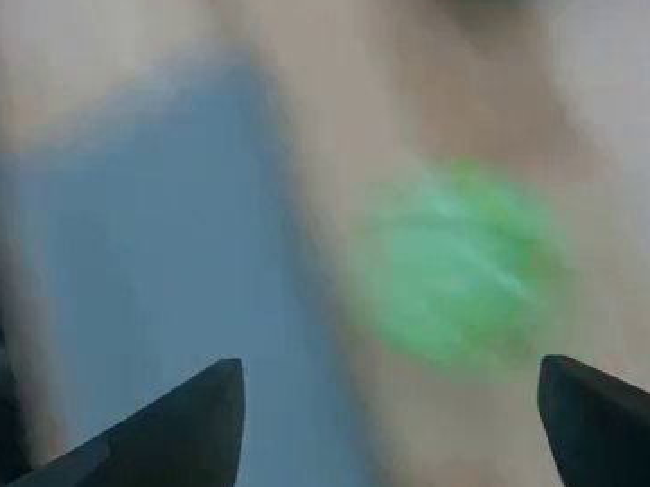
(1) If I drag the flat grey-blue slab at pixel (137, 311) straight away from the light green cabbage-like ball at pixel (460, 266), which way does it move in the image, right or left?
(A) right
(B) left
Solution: B
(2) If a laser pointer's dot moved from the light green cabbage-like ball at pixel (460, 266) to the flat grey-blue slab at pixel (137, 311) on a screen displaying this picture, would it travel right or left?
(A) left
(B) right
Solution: A
